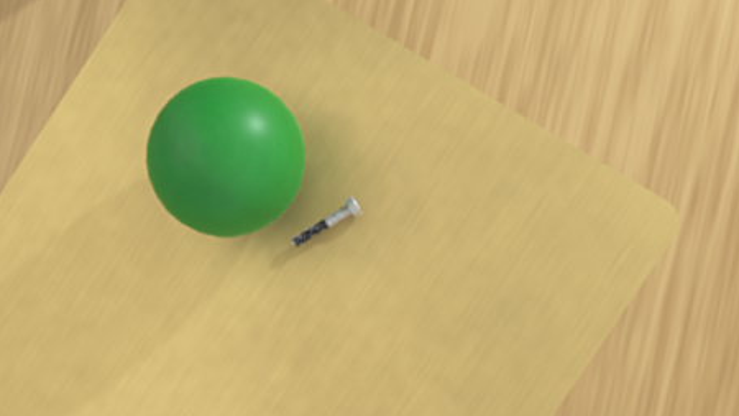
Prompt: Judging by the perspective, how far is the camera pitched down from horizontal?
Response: 77 deg

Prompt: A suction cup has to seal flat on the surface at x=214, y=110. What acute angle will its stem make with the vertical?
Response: 22 deg

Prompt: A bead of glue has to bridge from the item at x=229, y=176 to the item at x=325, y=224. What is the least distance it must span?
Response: 1.3 centimetres

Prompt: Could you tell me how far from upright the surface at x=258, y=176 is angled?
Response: 42 deg

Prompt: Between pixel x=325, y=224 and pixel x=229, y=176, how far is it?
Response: 6.3 centimetres

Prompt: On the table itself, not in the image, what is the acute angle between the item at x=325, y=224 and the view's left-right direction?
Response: 31 deg

